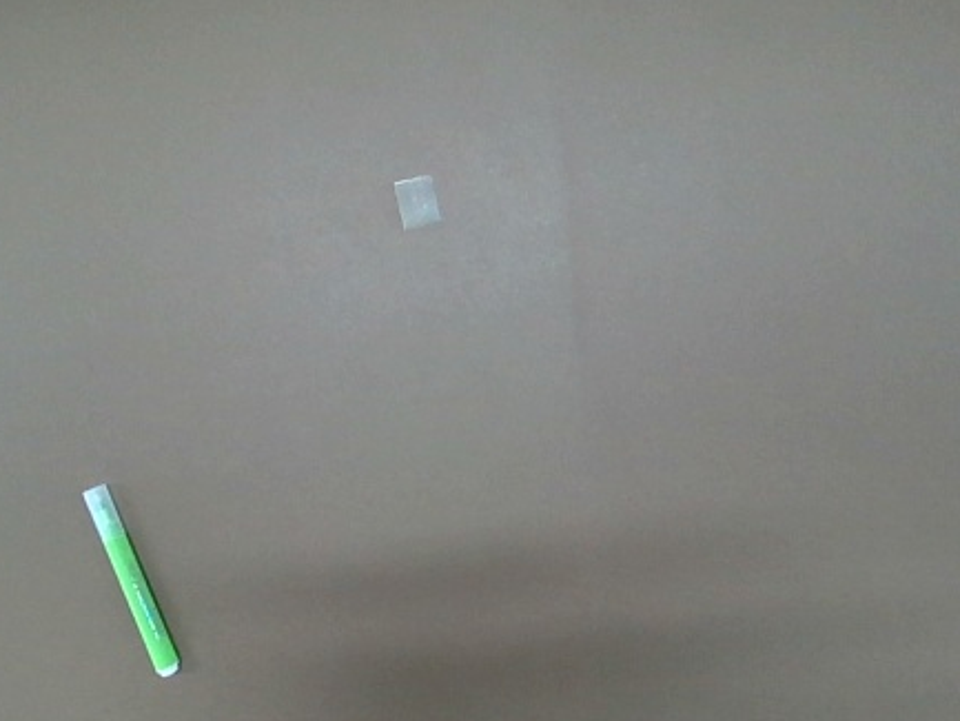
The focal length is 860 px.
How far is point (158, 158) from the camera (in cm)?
54.2
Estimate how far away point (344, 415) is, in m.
0.55
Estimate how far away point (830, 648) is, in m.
0.55
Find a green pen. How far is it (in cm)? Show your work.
Pixel: (127, 566)
Edges: (94, 489), (172, 675)
Size in the image = √((172 - 94)² + (675 - 489)²) = 202 px
Physical size ≈ 13.3 cm
Distance = focal length · physical size / size in the image = 860 · 13.3 / 202 = 56.6 cm
